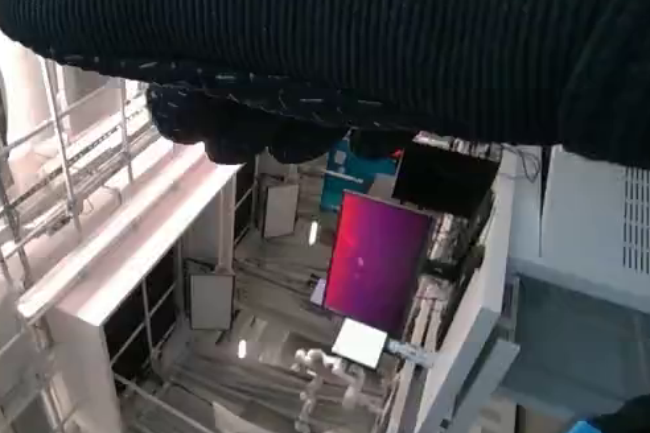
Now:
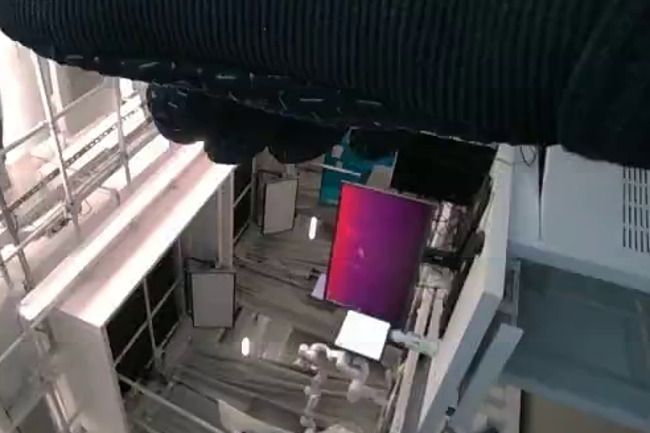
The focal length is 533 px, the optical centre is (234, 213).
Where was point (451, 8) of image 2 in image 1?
on the gripper
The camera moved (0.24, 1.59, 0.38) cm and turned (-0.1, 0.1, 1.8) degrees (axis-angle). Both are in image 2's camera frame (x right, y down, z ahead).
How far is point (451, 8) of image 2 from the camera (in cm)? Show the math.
In image 1: it moves with the camera, so can't triangulate
Depth by eye: about 5.9 cm
